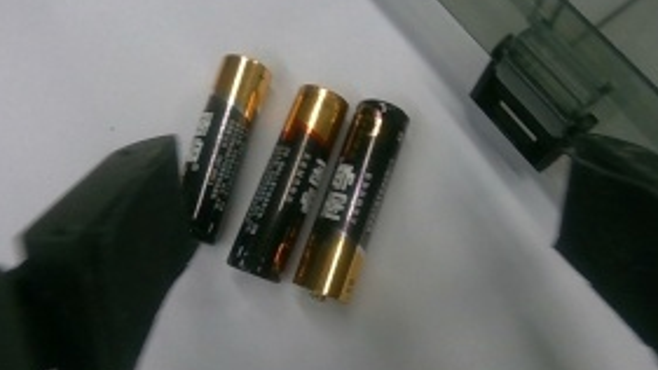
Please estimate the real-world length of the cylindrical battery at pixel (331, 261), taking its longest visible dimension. roughly 4.8 centimetres
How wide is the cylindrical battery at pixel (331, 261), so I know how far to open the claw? roughly 1.3 centimetres
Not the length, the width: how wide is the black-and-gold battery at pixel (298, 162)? roughly 1.3 centimetres
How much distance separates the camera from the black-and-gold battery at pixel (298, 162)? roughly 12.3 centimetres
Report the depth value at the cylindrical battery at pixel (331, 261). roughly 11.8 centimetres
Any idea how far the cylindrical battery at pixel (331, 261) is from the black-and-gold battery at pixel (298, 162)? roughly 2.5 centimetres
